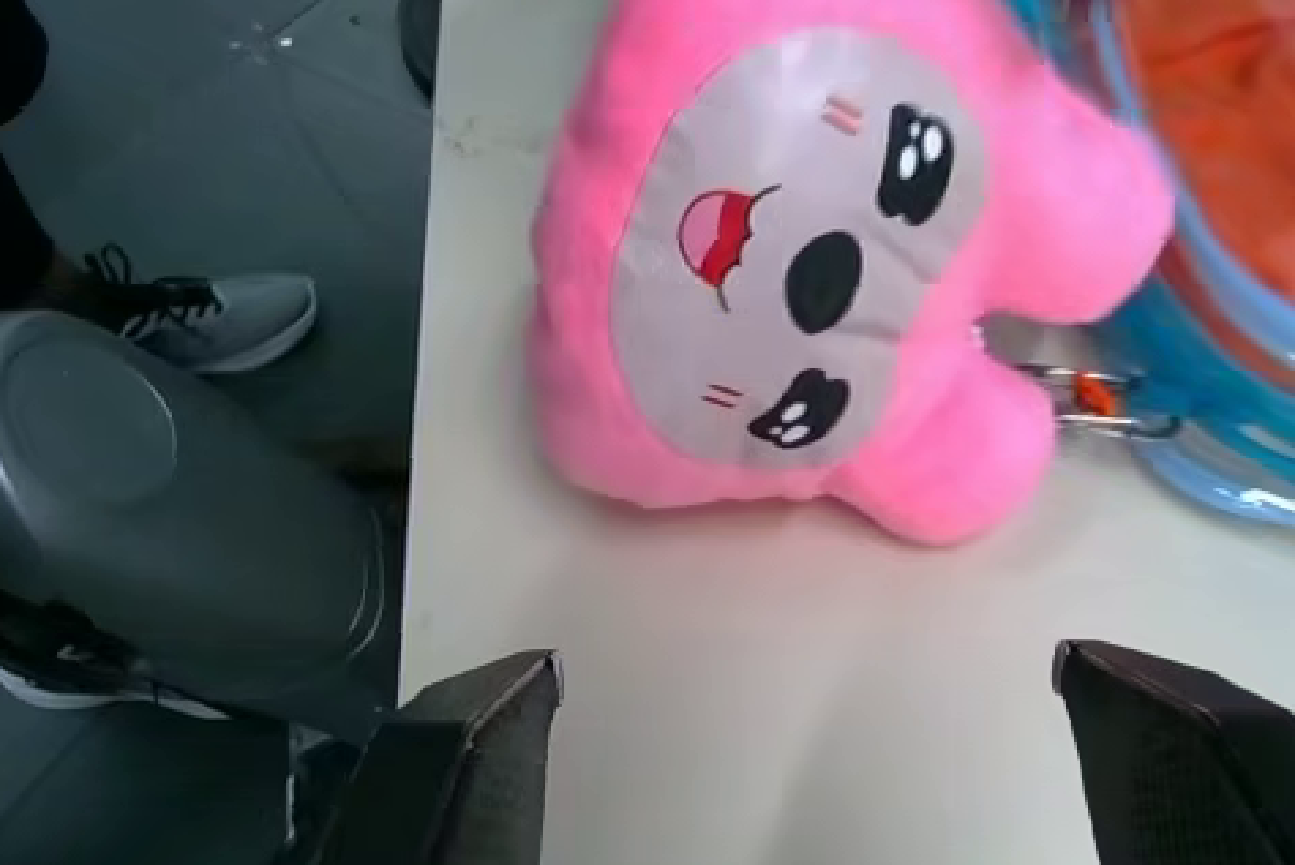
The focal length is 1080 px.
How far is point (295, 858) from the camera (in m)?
0.06
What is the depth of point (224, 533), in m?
0.34
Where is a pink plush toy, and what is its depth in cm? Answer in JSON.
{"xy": [824, 274], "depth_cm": 14.4}
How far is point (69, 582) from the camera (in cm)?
30.7
